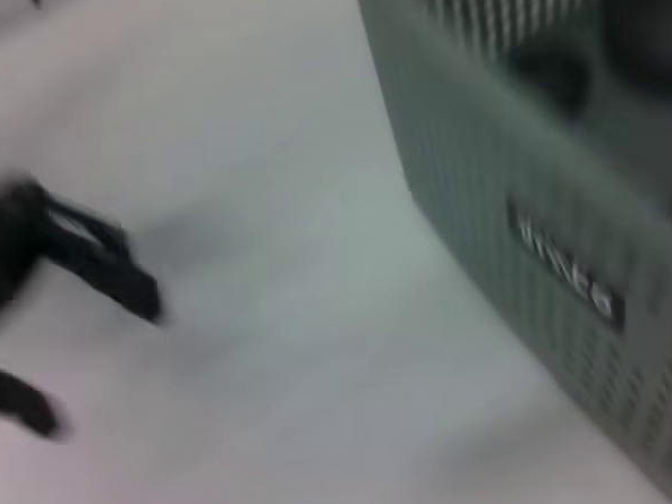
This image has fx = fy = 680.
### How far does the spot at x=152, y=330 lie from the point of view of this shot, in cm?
The spot at x=152, y=330 sits about 40.4 cm away.

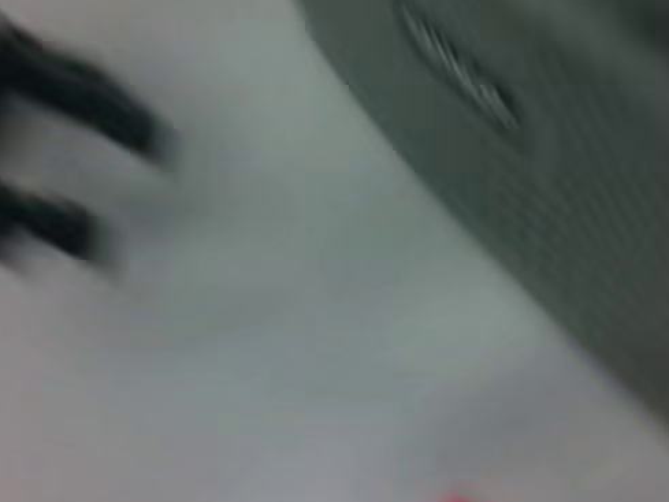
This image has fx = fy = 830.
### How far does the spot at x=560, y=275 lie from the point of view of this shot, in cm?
The spot at x=560, y=275 sits about 28.2 cm away.

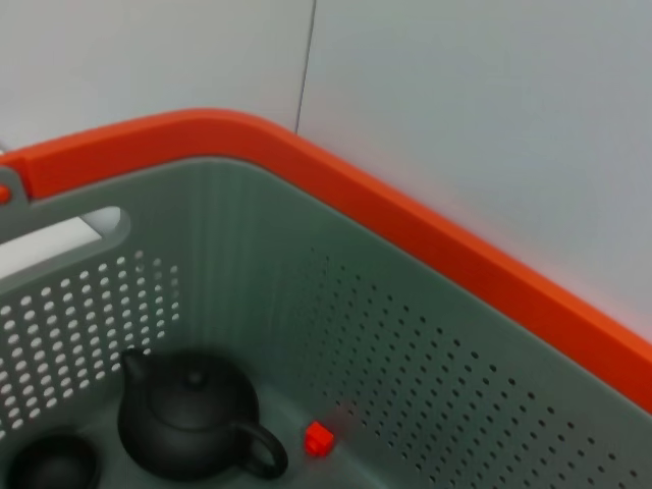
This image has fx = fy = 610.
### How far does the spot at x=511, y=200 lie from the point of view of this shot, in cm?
The spot at x=511, y=200 sits about 26.6 cm away.

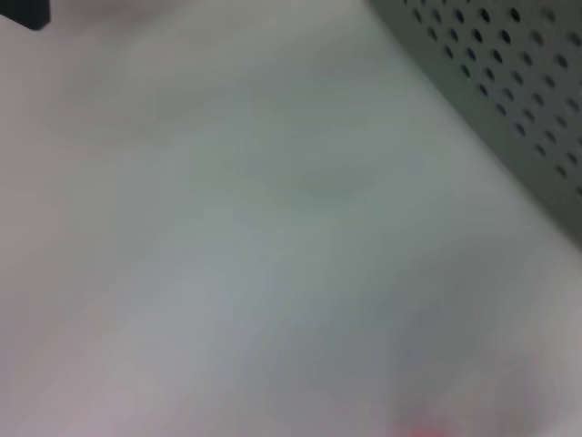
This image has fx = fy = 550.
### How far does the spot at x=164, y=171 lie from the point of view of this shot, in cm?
The spot at x=164, y=171 sits about 26.1 cm away.

